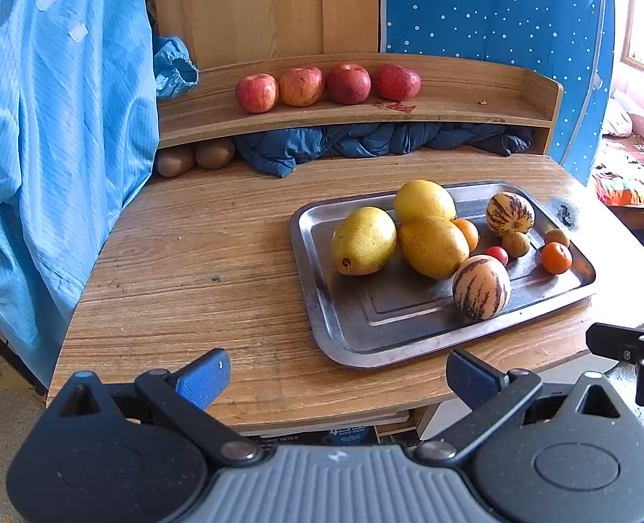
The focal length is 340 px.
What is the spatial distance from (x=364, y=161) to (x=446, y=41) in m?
0.268

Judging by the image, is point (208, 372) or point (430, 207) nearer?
point (208, 372)

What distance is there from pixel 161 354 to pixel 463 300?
24.3 cm

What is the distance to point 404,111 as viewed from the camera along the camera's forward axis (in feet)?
1.439

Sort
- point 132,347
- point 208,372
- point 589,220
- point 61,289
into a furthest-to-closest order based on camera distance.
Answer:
point 589,220 > point 61,289 > point 132,347 > point 208,372

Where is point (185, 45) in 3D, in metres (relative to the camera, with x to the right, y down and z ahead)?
(-0.219, -0.342, 0.425)

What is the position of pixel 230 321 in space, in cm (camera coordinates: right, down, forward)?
(-7.6, 4.9, 27.0)

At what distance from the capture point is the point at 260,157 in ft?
1.445

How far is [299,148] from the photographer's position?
440 mm

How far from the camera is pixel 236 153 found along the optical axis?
0.477 meters

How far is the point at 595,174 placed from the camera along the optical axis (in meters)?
1.036

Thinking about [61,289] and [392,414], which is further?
[61,289]

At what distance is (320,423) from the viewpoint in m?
0.212

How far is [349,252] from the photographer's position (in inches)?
10.40

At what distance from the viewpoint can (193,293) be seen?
0.293 meters

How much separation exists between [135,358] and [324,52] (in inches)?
19.33

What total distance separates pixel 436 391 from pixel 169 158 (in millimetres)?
444

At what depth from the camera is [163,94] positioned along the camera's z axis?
0.410 m

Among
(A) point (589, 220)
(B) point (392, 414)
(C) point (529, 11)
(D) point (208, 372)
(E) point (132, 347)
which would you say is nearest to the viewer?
(D) point (208, 372)

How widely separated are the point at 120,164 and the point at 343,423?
389mm

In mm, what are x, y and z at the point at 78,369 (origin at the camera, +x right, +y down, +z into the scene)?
(-214, 92, 230)

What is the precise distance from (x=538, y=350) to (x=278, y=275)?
9.29 inches

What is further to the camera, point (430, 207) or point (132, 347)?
point (430, 207)
